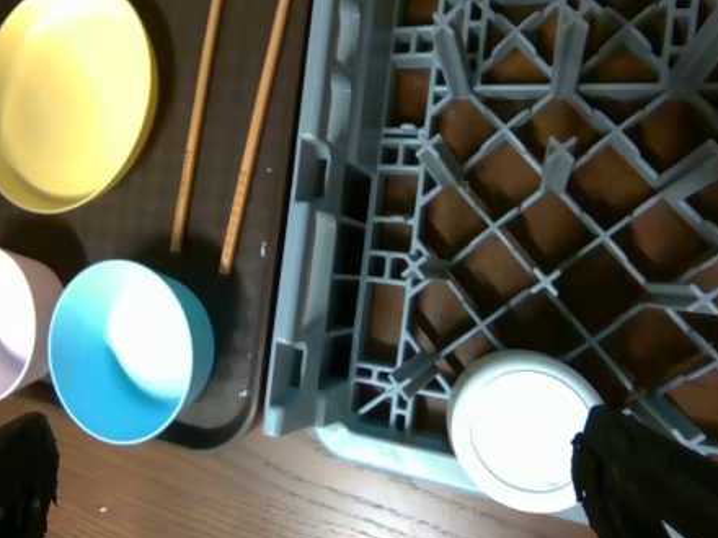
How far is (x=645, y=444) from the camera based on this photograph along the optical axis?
83 millimetres

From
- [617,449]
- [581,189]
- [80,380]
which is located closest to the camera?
[617,449]

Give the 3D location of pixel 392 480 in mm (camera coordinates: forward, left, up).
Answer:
(324, -19, -127)

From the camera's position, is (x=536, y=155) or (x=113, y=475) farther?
(x=113, y=475)

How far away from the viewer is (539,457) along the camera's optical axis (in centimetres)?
20.4

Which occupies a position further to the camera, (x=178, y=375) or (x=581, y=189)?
(x=178, y=375)

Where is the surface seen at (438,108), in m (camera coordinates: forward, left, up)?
(0.308, -0.045, 0.092)

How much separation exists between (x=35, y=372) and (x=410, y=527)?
10.90 inches

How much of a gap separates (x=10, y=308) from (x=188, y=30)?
270 millimetres

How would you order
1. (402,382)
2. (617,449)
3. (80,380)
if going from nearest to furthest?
(617,449)
(402,382)
(80,380)

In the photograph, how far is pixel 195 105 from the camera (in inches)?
14.34

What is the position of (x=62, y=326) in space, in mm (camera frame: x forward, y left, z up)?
(348, 206, -40)

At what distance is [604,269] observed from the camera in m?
0.290

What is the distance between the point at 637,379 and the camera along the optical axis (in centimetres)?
28.5

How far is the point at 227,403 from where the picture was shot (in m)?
0.355

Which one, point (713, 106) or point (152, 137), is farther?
point (152, 137)

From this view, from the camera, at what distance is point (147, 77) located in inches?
14.06

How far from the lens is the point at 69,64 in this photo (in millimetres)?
401

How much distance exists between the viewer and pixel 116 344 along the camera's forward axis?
381 millimetres

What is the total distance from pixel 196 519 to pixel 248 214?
218 mm

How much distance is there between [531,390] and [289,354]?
4.24 inches

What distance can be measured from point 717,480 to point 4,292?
48.3cm

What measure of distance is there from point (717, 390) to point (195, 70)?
14.43 inches
